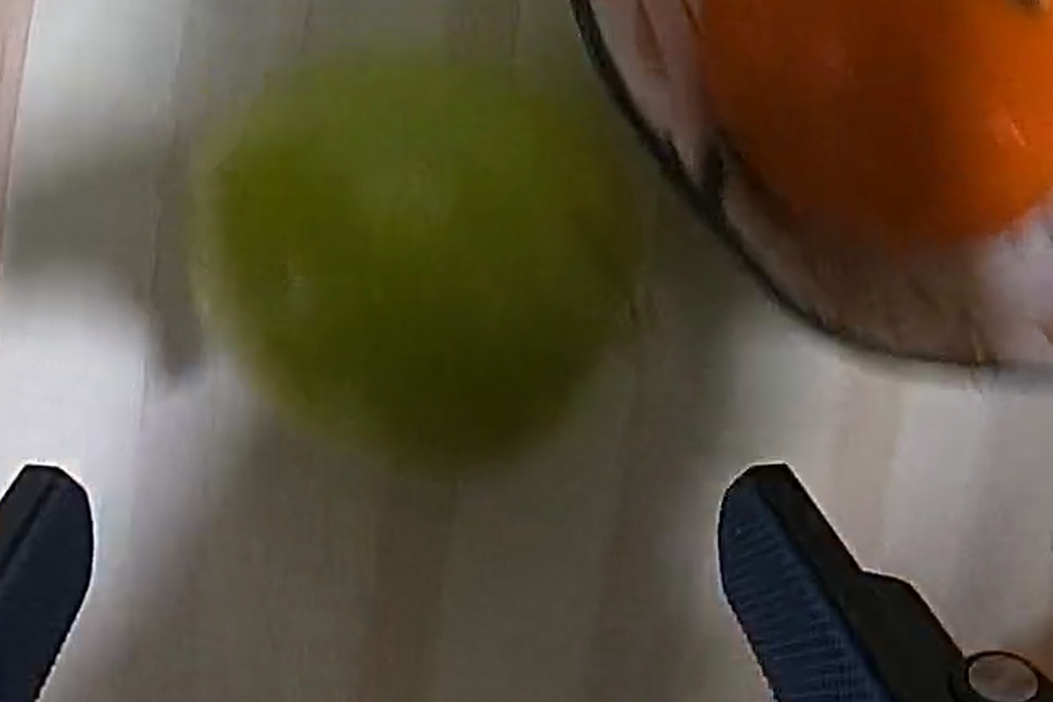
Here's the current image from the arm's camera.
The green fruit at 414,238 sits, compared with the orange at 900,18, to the left in the photo.
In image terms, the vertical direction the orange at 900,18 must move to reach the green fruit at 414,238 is down.
